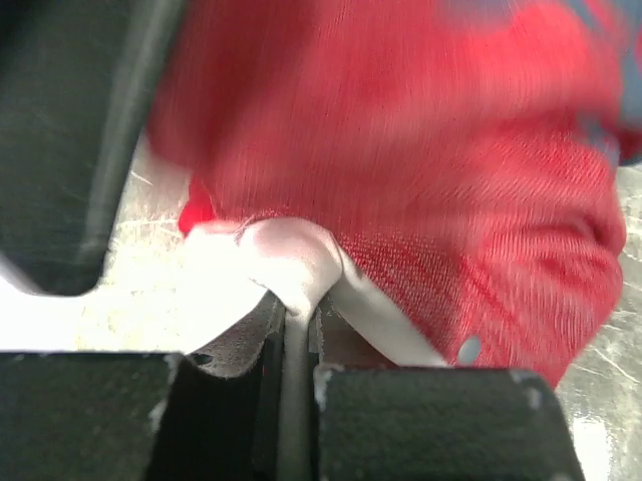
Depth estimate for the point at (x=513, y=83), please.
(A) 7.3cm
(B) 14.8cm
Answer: B
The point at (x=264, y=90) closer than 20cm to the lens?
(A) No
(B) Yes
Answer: B
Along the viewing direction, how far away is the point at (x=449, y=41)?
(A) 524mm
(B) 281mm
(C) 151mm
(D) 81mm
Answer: C
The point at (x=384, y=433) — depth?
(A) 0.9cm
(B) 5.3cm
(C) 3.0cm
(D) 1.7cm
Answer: C
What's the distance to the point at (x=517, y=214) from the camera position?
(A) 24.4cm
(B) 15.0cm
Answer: B
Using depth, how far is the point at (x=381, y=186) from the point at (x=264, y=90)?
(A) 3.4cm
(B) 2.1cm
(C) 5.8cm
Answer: C
